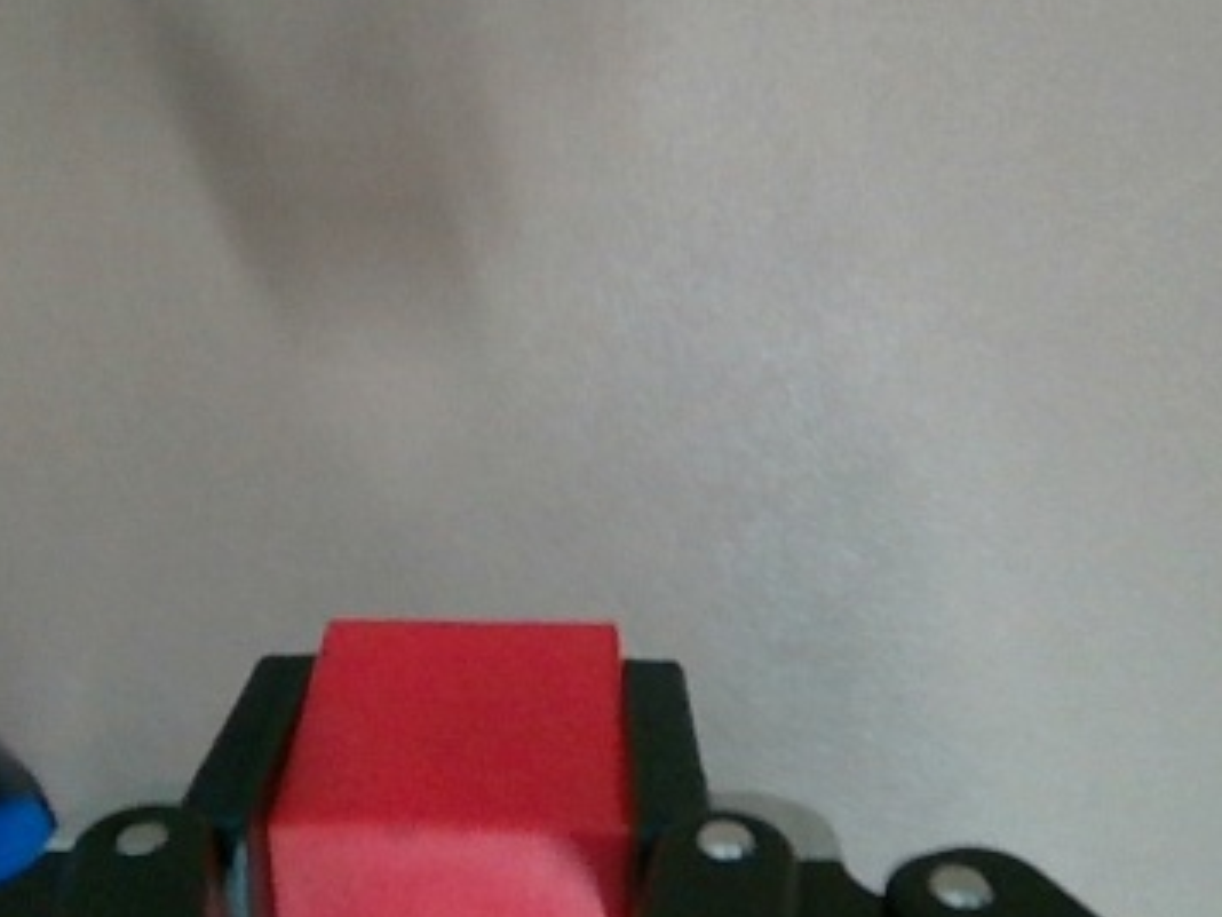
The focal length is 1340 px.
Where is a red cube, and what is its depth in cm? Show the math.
Position in the image: (447, 825)
Opposite edges: (272, 856), (629, 856)
Span in the image = 629 - 272 = 357 px
Actual span: about 3.3 cm
Depth = focal length * actual span / span in the image = 1340 * 3.3 / 357 = 12.4 cm
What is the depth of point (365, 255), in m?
0.241
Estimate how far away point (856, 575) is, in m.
0.260
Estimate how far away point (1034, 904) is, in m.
0.107
